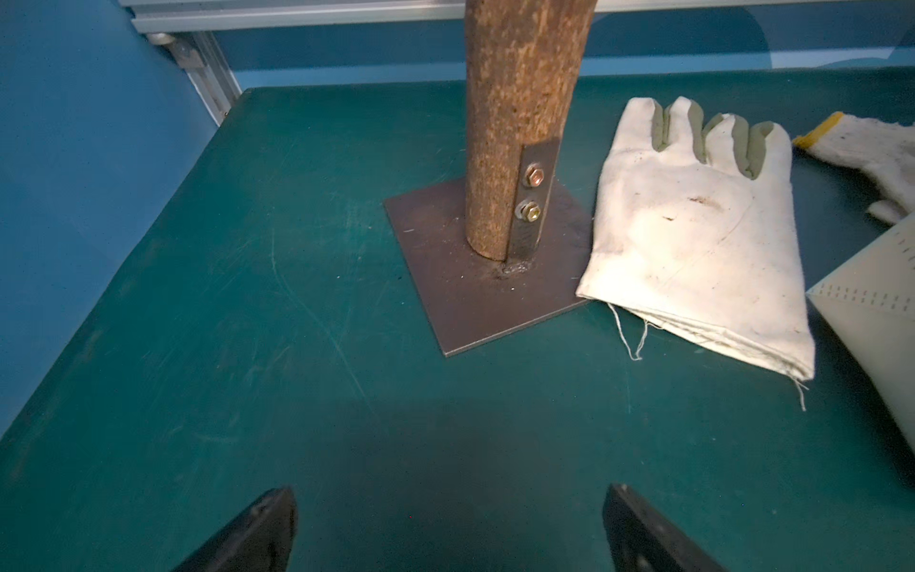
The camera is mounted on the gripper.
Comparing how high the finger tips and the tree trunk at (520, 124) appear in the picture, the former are lower.
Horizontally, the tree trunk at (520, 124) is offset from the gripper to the right.
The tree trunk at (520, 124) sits 14.4 centimetres from the camera.
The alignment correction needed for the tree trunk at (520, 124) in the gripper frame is 3.1 centimetres to the right and 9.3 centimetres up.
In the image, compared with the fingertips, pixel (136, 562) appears lower.
